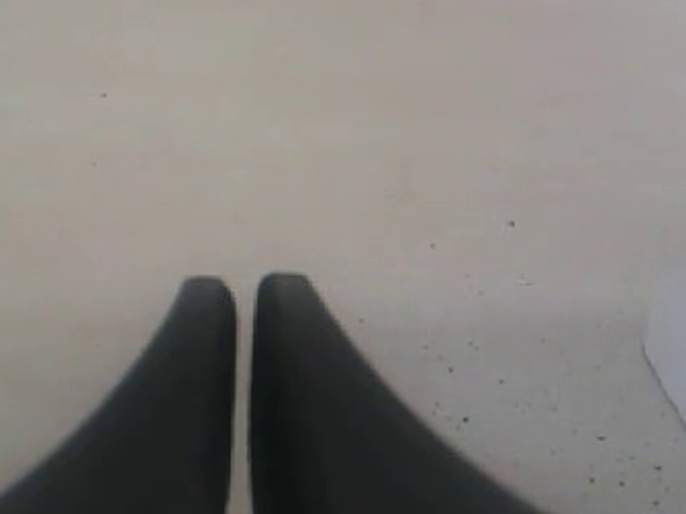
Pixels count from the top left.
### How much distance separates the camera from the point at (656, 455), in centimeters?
Roughly 37.7 cm.

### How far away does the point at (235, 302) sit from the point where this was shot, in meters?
Roughly 0.107 m from the viewpoint.

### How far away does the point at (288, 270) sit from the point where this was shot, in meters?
It's 0.412 m away.

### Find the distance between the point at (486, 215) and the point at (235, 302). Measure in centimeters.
About 36.8 cm.

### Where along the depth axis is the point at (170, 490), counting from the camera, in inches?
Somewhere near 2.8 in.

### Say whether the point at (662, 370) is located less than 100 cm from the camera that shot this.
yes

